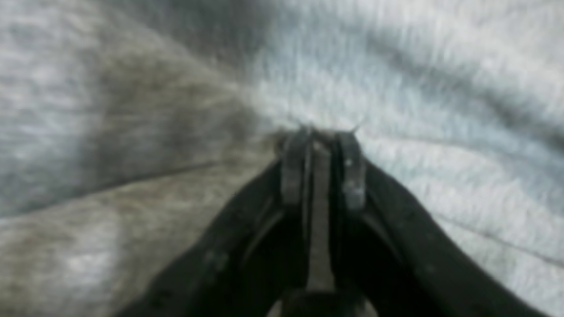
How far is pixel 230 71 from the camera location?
4.68 inches

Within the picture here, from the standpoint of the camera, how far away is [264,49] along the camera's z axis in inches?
4.54

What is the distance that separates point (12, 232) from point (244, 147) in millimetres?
70

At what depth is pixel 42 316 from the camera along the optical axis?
104mm

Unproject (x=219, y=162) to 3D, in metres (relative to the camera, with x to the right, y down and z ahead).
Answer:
(-0.020, 0.001, 0.116)

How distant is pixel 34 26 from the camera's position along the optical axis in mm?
114

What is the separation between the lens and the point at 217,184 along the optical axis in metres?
0.112

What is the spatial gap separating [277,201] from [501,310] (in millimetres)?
52

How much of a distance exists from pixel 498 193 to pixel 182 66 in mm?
119

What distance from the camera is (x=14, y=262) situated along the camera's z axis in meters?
0.107

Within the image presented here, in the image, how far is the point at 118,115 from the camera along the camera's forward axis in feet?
0.370

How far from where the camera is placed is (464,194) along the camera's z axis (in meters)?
0.122

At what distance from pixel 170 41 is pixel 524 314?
11.7 cm

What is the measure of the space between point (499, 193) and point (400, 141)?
0.147ft

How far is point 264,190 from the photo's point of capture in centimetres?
8.9

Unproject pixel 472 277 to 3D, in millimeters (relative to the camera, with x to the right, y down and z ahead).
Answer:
(34, 21, 58)

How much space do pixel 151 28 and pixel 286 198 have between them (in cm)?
7.3

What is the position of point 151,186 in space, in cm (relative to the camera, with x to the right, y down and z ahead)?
(-4.0, 0.9, 11.5)
